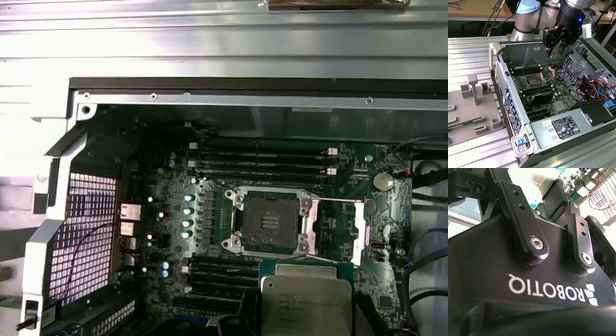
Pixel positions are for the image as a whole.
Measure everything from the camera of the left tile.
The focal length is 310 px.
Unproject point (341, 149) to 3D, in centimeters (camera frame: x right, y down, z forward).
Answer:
(11.8, -1.8, 31.0)

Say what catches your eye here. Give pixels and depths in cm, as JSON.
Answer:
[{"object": "cpu", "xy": [307, 315], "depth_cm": 14.4}]

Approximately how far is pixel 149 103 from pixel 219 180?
14.3 centimetres

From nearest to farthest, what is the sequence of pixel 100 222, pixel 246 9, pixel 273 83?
1. pixel 273 83
2. pixel 100 222
3. pixel 246 9

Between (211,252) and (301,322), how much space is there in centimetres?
18.9

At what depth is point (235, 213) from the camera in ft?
1.06

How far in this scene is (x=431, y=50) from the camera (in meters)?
0.32

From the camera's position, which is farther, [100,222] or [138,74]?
[138,74]

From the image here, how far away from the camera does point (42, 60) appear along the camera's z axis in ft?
1.34

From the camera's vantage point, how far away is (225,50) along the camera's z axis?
0.36 metres

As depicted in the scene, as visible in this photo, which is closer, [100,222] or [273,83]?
[273,83]

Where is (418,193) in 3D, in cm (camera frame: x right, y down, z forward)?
(19.5, 2.5, 30.6)

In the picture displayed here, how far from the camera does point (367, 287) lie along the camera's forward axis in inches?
11.58

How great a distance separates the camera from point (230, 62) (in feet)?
1.17

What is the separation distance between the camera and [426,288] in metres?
0.29

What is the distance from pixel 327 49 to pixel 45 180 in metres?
0.30

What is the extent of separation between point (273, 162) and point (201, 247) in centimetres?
11.8

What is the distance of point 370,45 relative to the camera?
13.04 inches
